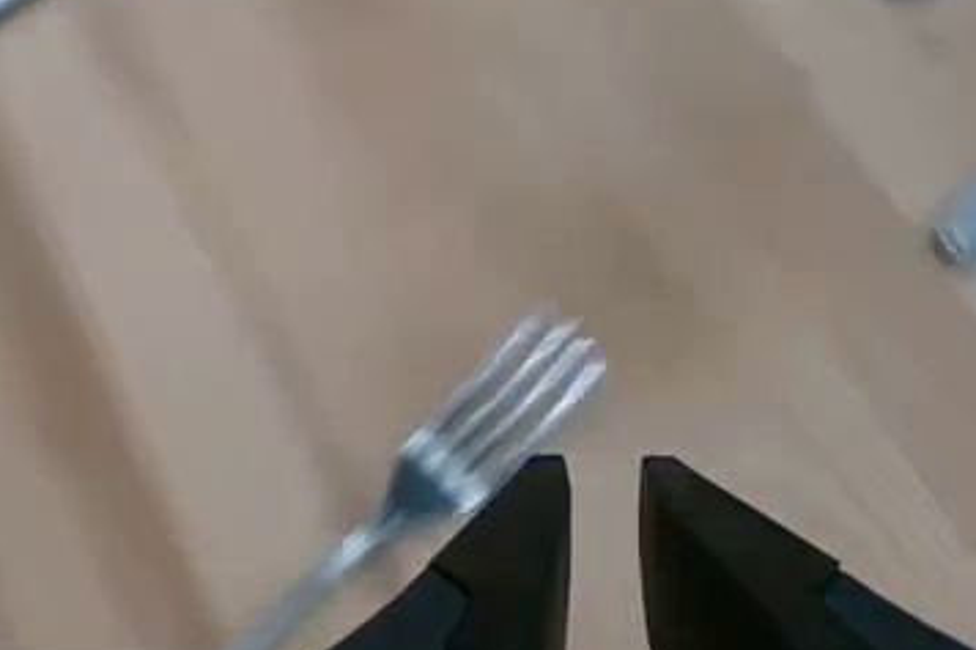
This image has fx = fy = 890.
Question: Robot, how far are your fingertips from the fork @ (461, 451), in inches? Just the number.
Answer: 5.6

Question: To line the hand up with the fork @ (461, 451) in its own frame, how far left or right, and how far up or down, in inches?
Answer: 1.1 to the left and 2.5 down

